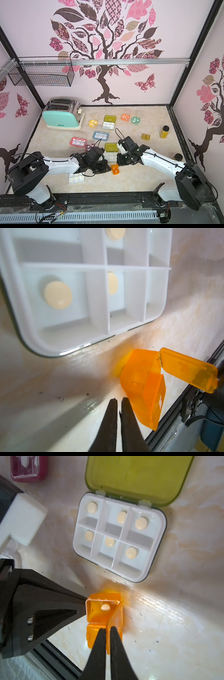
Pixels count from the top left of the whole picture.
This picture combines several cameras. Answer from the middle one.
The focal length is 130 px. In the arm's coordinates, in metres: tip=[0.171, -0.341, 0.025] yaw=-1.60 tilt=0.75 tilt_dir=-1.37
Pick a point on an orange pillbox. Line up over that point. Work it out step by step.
Orange pillbox: pixel (143, 383)
Spot straight below the gripper: (106, 397)
Error right in the picture ~ 0.014 m
Error up in the picture ~ 0.019 m
Picture right, in the arm's axes = (cos(yaw), sin(yaw)) = (cos(-1.60), sin(-1.60)) = (-0.029, -1.000)
Picture up, in the arm's axes = (-sin(yaw), cos(yaw)) = (1.000, -0.029)
Move = error right * picture right + error up * picture up = 0.014 * (-0.029, -1.000) + 0.019 * (1.000, -0.029) = (0.019, -0.015) m
New position = tip + move = (0.171, -0.341) + (0.019, -0.015) = (0.190, -0.356) m
Length of the move = sqrt(0.019**2 + (-0.015)**2) = 0.024 m
Lined up already (within 0.02 m)? 0.024 >= 0.02, so no
